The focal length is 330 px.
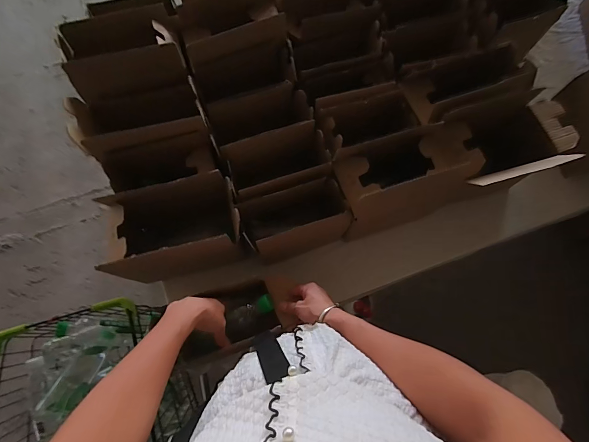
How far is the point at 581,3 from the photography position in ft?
3.389

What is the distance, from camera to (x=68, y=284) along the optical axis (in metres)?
1.544

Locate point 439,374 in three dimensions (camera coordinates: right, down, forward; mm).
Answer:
(158, 167, 356)

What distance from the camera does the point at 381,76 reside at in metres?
0.744

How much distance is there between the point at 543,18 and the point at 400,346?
869 millimetres

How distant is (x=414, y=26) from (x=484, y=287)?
109.0 centimetres

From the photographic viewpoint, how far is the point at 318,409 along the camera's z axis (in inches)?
10.99

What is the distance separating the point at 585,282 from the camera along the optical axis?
1.397 m

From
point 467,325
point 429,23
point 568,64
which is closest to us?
point 429,23

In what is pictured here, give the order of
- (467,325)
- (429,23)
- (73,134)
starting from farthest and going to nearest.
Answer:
(467,325) → (429,23) → (73,134)

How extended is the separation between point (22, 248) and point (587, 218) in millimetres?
2545

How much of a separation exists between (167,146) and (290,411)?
0.539 meters

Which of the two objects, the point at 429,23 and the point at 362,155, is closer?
the point at 362,155

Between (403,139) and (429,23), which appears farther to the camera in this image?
(429,23)

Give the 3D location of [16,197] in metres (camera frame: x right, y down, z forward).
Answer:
(-1.346, -0.115, 1.587)

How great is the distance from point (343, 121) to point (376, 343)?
1.524ft

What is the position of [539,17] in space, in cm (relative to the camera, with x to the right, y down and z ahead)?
(57.4, -47.8, 76.8)

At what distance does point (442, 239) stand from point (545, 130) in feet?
1.079

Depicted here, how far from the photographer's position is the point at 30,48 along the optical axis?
171.8cm

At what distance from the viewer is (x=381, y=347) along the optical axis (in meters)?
0.422

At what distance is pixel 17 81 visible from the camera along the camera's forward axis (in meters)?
1.736

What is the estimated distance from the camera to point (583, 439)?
134.2cm
